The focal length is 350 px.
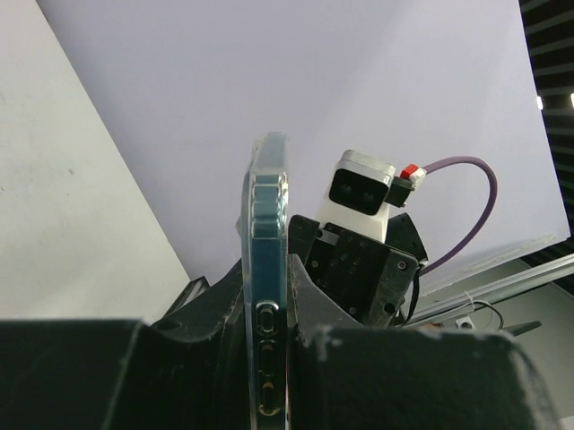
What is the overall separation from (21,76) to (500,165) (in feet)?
3.284

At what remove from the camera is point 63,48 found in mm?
778

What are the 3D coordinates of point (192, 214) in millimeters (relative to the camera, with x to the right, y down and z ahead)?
(-227, -11, 864)

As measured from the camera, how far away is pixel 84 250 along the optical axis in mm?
568

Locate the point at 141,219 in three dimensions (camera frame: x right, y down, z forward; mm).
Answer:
(-311, 0, 761)

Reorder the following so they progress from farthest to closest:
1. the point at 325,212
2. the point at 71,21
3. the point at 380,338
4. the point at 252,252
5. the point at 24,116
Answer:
the point at 71,21, the point at 24,116, the point at 325,212, the point at 252,252, the point at 380,338

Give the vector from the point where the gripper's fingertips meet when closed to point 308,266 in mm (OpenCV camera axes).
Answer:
(24, 21, 131)

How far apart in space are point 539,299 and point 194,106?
3.651 meters

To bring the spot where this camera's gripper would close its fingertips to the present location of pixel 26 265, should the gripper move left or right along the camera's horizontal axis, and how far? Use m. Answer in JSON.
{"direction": "left", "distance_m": 0.336}

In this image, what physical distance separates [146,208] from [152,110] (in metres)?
0.224

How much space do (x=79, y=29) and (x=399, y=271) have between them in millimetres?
873

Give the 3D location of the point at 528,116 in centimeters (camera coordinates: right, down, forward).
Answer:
(56.2, -23.8, 80.3)

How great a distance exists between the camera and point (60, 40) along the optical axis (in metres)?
0.775

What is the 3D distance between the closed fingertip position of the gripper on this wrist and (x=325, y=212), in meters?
0.147

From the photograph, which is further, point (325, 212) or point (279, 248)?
point (325, 212)

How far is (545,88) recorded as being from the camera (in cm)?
260.4

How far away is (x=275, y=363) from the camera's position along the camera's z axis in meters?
0.089

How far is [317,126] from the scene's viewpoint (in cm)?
80.9

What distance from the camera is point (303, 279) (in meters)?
0.109

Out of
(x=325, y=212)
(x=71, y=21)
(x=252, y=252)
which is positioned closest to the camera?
(x=252, y=252)

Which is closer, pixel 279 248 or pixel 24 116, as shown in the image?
pixel 279 248

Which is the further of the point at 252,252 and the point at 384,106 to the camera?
the point at 384,106

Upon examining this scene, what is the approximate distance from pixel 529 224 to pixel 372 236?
2.685 feet

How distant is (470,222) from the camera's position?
0.878 m

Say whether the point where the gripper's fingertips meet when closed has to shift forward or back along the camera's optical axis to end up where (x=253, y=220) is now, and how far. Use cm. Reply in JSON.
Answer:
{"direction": "back", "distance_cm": 6.2}

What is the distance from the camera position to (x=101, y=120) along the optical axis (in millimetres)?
772

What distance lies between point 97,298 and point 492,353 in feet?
2.029
